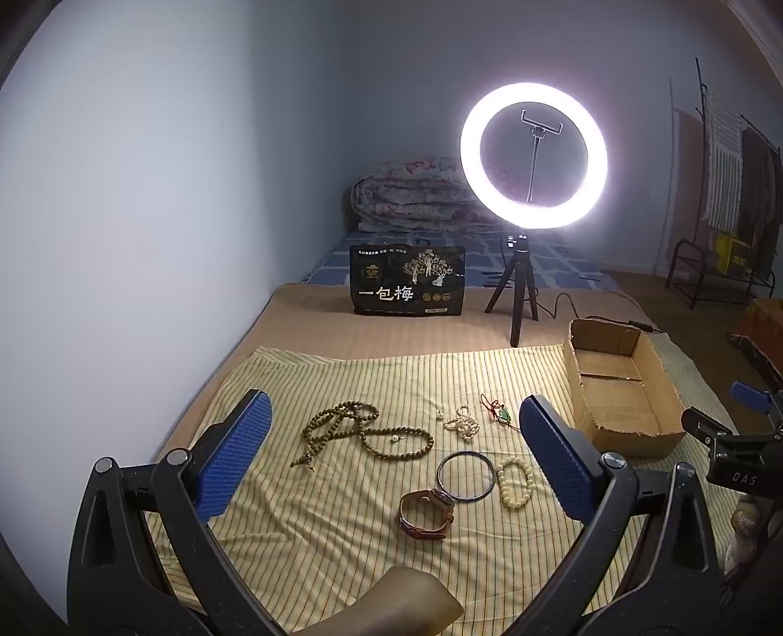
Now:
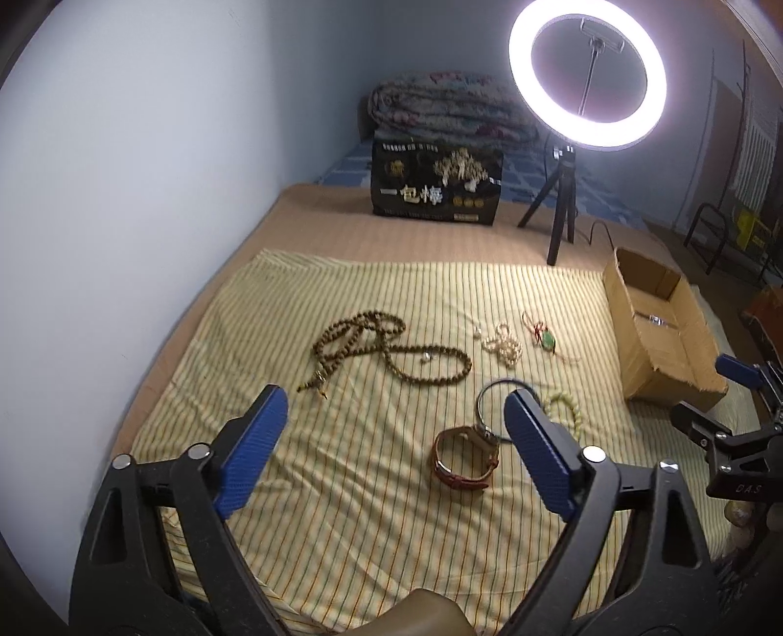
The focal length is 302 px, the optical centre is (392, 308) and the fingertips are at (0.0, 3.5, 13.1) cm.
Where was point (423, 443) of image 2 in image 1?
[392, 504]
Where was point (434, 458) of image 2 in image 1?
[399, 515]
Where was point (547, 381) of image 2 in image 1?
[501, 450]
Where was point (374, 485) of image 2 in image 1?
[352, 537]
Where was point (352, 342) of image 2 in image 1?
[334, 428]
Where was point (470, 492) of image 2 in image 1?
[431, 541]
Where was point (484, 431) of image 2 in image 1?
[441, 494]
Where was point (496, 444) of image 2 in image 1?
[452, 504]
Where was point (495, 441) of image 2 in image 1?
[450, 501]
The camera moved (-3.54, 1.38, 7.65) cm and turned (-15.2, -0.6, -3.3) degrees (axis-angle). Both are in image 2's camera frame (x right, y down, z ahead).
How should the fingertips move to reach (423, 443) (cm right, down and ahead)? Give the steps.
Match in image 1: (392, 504)
Lens distortion: too large to triangulate
Depth by eye ≈ 25.1 cm
Right of the camera ≈ 2.8 cm
Down from the camera ≈ 12.1 cm
Offset = (right, down, depth) - fingertips = (2.8, 12.1, 25.1) - (0.0, 3.5, 13.1) = (2.8, 8.6, 12.0) cm
Would the fingertips close on that exact spot? no
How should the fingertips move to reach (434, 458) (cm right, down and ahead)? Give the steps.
Match in image 1: (399, 515)
Lens distortion: too large to triangulate
Depth by eye ≈ 23.0 cm
Right of the camera ≈ 3.5 cm
Down from the camera ≈ 12.6 cm
Offset = (right, down, depth) - fingertips = (3.5, 12.6, 23.0) - (0.0, 3.5, 13.1) = (3.5, 9.1, 9.9) cm
Would the fingertips close on that exact spot? no
